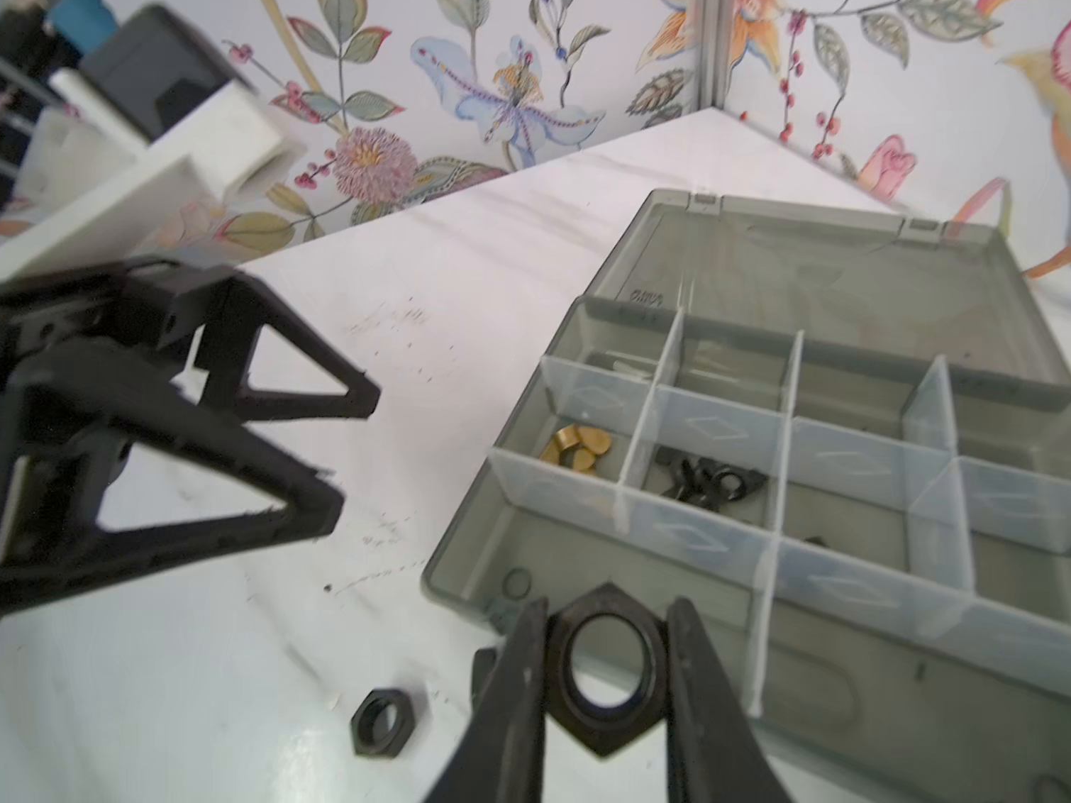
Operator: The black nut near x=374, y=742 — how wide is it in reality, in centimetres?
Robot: 2.8 cm.
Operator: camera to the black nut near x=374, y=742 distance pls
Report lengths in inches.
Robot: 8.5 in.
